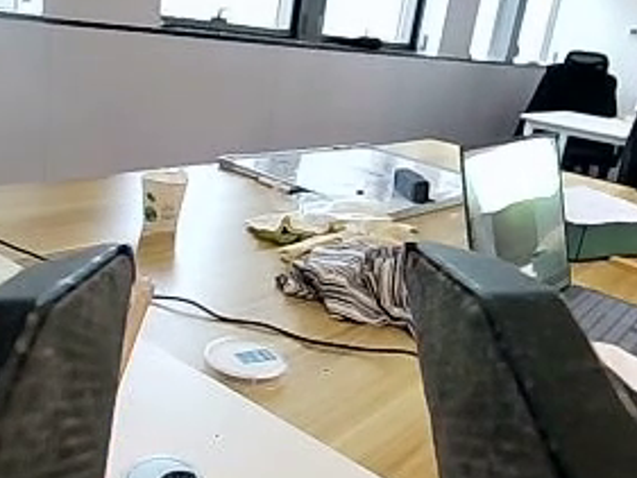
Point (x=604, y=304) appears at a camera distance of 42 in.
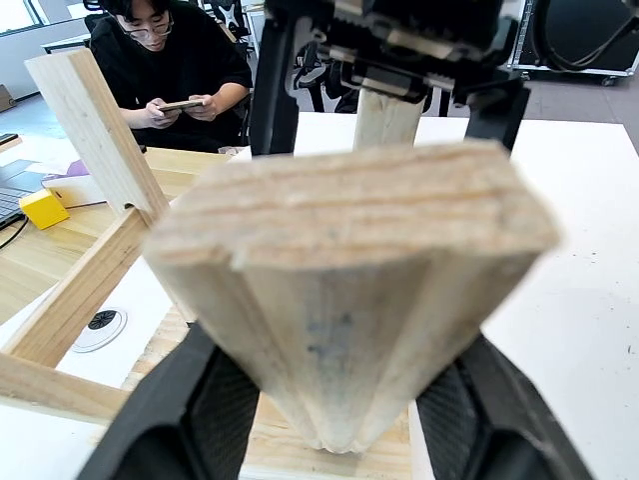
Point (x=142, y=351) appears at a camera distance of 12 in.
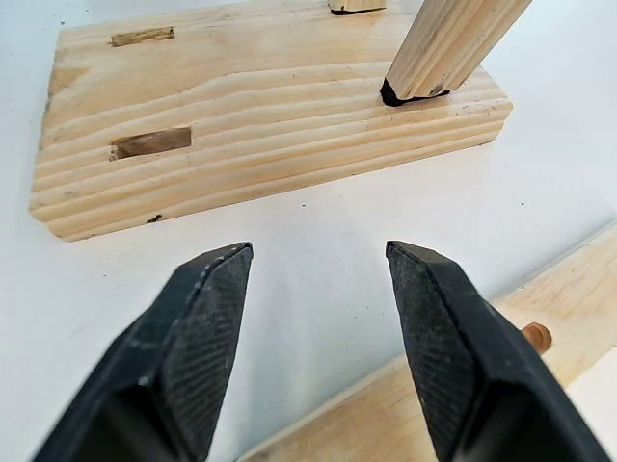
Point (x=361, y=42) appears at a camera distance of 7 in.
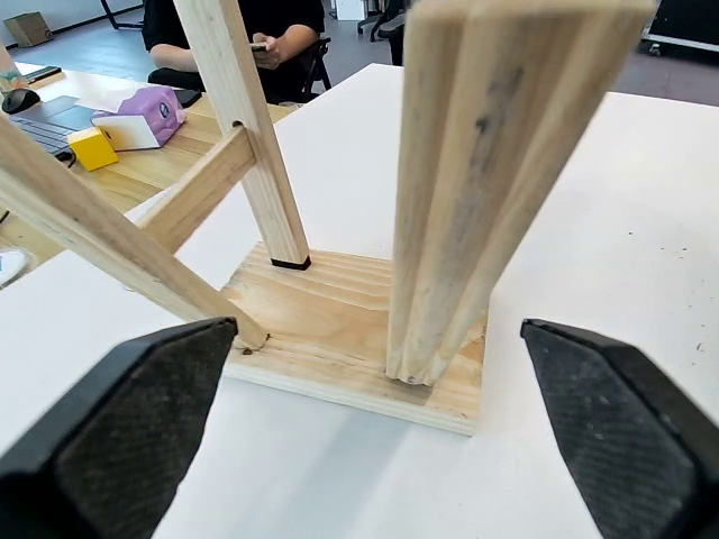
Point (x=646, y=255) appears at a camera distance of 13 in.
